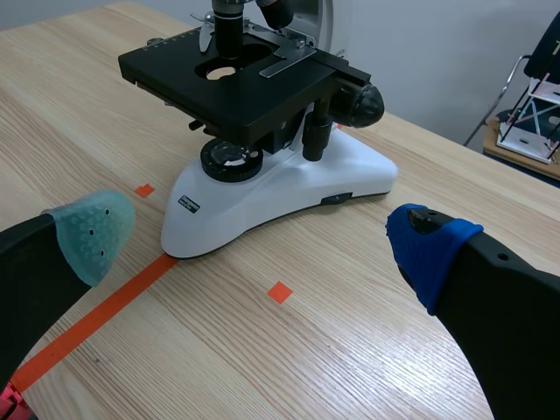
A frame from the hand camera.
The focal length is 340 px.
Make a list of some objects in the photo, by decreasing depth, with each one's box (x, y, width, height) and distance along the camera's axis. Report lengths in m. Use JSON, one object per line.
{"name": "orange tape strip", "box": [134, 184, 21, 15], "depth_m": 0.427}
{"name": "orange tape square", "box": [267, 282, 25, 22], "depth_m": 0.354}
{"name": "orange tape strip", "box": [11, 255, 167, 138], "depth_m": 0.281}
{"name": "white and black microscope", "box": [119, 0, 278, 258], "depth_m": 0.248}

